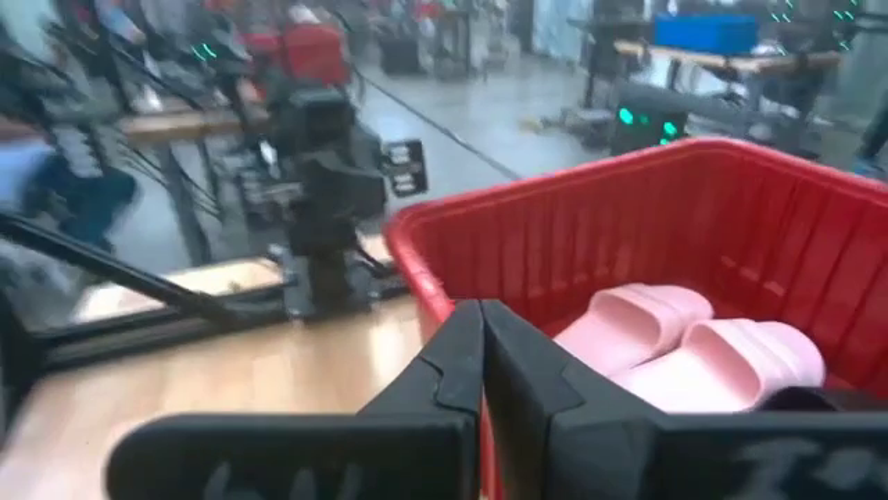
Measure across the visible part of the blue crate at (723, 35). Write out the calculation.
Actual size ≈ 68.0 cm
Edges: (654, 35), (756, 35)
Size in the image = 756 − 654 = 102 px
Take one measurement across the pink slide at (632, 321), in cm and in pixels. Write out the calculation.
Actual size ≈ 9.0 cm
Edges: (618, 288), (648, 360)
Size in the image = √((648 − 618)² + (360 − 288)²) = 78 px
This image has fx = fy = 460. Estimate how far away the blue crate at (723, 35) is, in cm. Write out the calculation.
Depth = focal length × actual size / size in the image = 460 × 68.0 / 102 = 306.7 cm
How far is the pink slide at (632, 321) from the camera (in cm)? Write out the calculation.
Depth = focal length × actual size / size in the image = 460 × 9.0 / 78 = 53.1 cm
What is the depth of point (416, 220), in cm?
45.3
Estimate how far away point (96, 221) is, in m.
2.077
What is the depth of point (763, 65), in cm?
290.2
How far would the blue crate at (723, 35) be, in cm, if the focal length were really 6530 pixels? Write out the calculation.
Depth = focal length × actual size / size in the image = 6530 × 68.0 / 102 = 4353.3 cm
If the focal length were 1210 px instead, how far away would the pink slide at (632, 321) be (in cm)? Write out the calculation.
Depth = focal length × actual size / size in the image = 1210 × 9.0 / 78 = 139.6 cm
